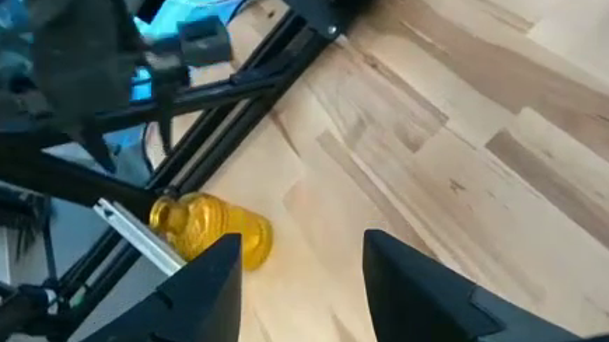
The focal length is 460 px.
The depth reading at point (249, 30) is 62.4 cm.
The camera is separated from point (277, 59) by 53.1 cm.
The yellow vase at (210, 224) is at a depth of 41.8 cm.
